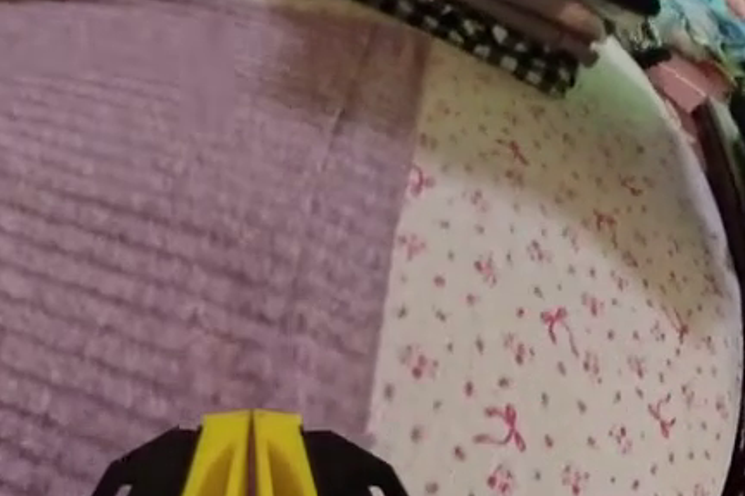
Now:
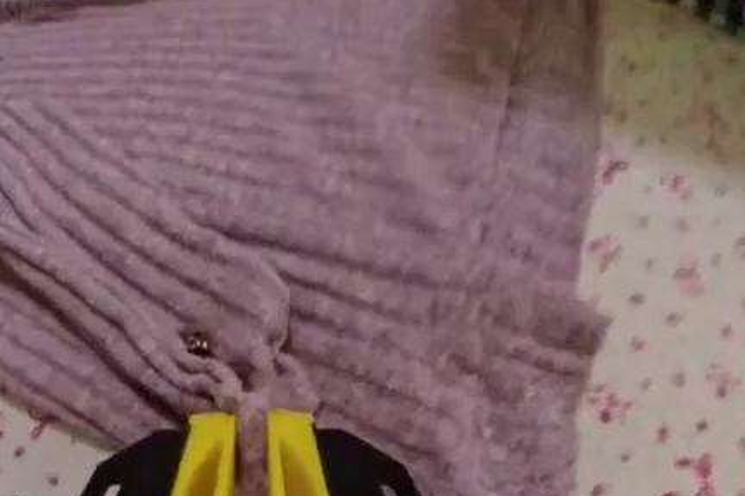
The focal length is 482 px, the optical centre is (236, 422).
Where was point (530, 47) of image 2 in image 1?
[365, 76]
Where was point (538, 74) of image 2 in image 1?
[370, 96]
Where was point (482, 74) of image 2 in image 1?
[321, 94]
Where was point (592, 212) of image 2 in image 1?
[402, 214]
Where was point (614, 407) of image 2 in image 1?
[424, 365]
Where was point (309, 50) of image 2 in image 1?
[169, 61]
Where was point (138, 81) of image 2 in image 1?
[6, 69]
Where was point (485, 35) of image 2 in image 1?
[326, 67]
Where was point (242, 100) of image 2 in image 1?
[102, 95]
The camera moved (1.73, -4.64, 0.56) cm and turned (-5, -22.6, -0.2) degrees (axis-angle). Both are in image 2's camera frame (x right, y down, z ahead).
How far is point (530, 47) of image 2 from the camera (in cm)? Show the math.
Match in image 1: (365, 76)
Lens distortion: too large to triangulate
Estimated depth ≈ 23.4 cm
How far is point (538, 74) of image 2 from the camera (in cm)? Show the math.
Match in image 1: (370, 96)
Lens distortion: too large to triangulate
Estimated depth ≈ 23.0 cm
